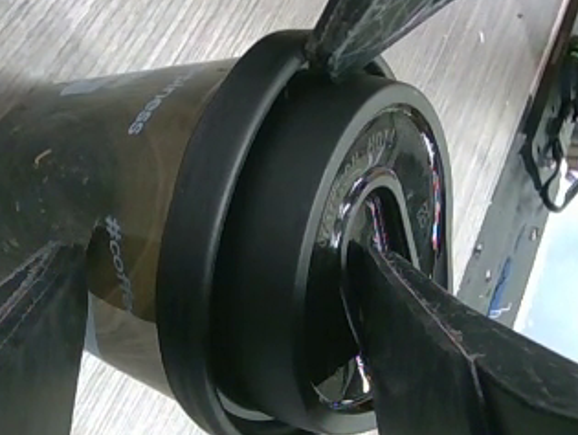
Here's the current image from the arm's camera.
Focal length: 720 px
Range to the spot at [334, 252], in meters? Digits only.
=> 0.133
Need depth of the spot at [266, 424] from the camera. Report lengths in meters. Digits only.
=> 0.142
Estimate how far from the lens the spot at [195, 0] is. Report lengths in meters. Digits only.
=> 0.244
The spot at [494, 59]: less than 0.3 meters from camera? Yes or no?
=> No.
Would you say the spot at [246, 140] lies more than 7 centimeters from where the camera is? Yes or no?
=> Yes.
